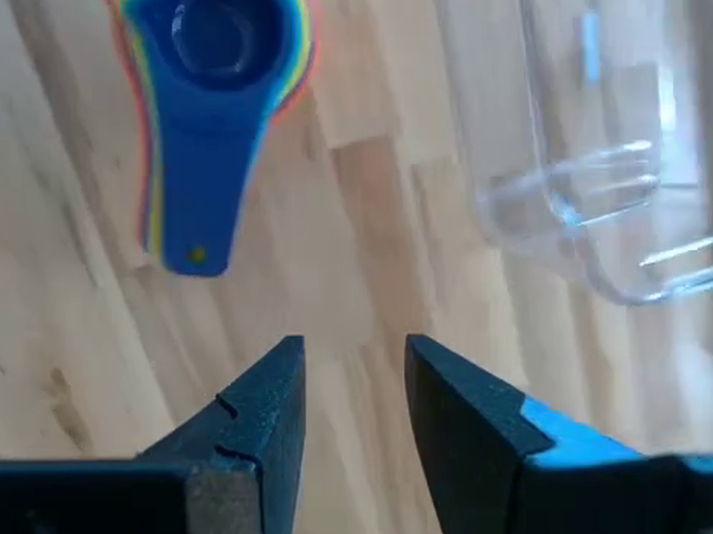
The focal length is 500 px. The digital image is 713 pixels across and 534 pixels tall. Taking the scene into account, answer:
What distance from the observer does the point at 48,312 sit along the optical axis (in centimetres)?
24.8

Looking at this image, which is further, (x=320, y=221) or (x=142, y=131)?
(x=320, y=221)

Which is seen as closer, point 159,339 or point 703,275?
point 159,339

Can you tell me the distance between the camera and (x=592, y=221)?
0.345 m

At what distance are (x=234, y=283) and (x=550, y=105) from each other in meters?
0.223

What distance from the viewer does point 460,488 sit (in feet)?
0.258

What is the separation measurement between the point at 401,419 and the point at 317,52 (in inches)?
9.04

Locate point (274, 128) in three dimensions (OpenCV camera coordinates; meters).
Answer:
(-0.045, -0.076, 0.269)

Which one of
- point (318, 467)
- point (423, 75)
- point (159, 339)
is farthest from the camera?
point (318, 467)

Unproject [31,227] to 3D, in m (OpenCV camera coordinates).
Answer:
(-0.166, -0.020, 0.239)

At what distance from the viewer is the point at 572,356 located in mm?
361

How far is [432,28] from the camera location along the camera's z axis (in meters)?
0.287

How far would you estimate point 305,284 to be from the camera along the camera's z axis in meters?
0.290

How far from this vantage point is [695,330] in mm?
391

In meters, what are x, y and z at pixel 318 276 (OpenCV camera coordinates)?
(-0.023, 0.006, 0.292)

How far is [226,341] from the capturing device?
281 millimetres

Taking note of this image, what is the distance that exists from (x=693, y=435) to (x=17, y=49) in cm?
52.4

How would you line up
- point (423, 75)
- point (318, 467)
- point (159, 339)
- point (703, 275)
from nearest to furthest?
1. point (159, 339)
2. point (423, 75)
3. point (318, 467)
4. point (703, 275)

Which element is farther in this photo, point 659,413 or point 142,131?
point 659,413

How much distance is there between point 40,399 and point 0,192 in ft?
0.368

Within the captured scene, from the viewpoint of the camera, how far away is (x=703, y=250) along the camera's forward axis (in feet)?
1.240

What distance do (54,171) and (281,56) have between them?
134 millimetres

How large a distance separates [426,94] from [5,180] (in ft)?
0.755
